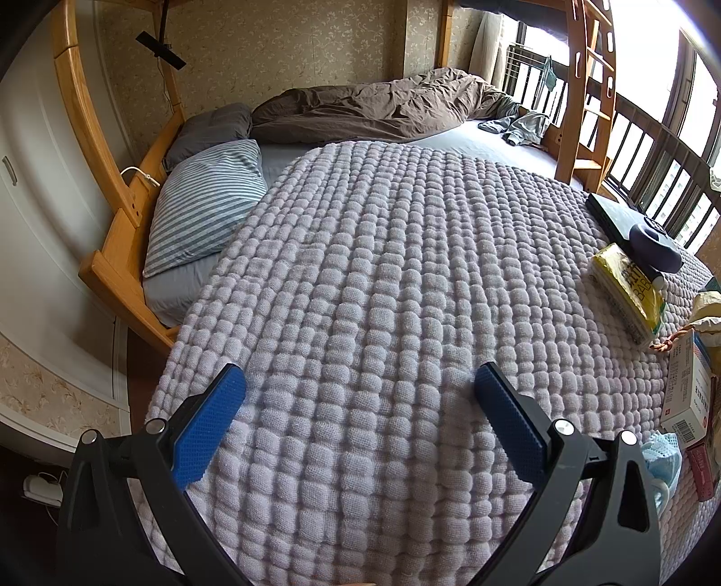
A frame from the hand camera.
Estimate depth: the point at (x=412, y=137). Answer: 123cm or so.
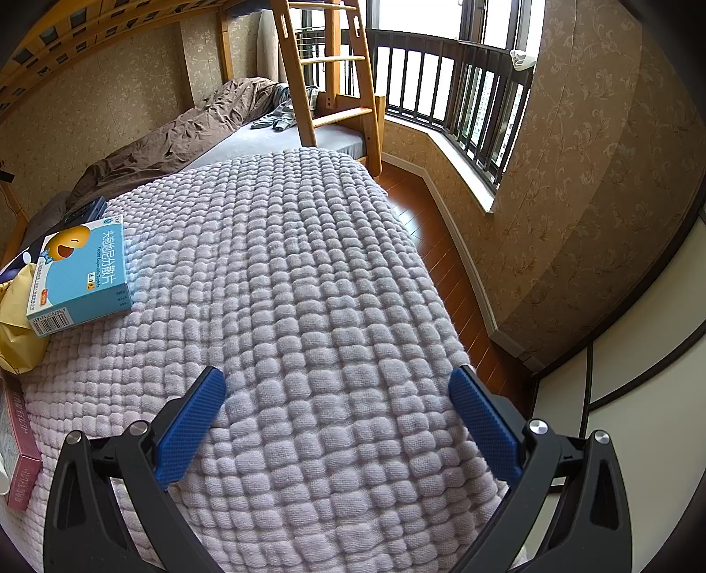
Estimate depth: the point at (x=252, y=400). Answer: 11cm or so.
